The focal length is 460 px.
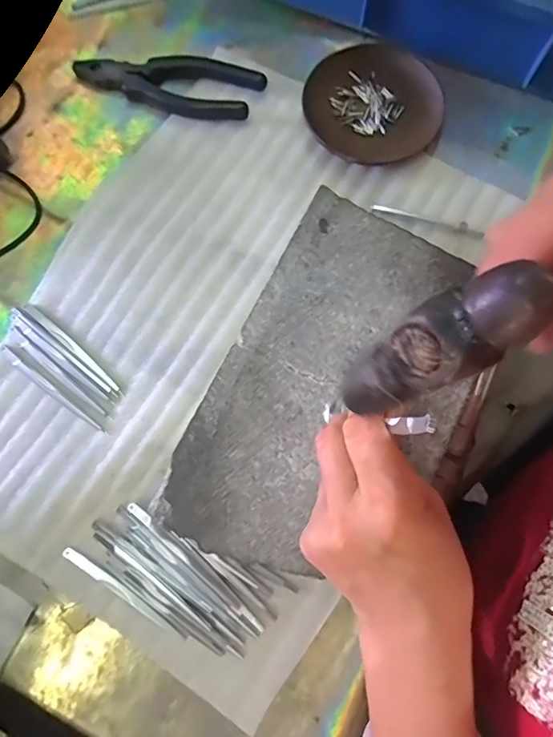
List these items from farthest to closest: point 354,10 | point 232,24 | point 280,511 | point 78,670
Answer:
1. point 232,24
2. point 354,10
3. point 78,670
4. point 280,511

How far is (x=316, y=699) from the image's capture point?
311 millimetres

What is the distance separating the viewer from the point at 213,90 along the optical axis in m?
0.40

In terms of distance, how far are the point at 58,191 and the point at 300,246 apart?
0.739ft

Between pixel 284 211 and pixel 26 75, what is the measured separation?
27.1 cm

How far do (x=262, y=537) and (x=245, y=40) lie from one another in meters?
0.44

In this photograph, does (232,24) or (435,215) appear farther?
(232,24)

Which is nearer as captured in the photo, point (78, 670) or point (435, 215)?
point (78, 670)

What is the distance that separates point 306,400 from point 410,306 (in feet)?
0.31

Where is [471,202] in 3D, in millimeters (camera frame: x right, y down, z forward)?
(163, -139, 386)

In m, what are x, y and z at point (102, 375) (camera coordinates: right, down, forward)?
(-0.134, 0.005, 0.355)

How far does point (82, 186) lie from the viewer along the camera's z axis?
0.39m

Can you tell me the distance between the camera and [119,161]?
39.4cm

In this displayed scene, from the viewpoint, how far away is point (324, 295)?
310mm

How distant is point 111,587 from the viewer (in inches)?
12.73

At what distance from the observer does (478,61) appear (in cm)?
38.7

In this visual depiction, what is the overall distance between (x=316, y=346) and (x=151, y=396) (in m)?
0.13

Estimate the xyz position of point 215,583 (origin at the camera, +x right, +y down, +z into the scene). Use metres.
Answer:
(-0.042, 0.149, 0.321)

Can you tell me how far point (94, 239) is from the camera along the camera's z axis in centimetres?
37.2

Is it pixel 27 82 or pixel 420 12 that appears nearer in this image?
pixel 420 12

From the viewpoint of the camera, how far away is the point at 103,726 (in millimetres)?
316

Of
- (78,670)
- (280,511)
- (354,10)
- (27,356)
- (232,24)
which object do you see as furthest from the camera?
(232,24)

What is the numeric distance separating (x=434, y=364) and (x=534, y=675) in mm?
202
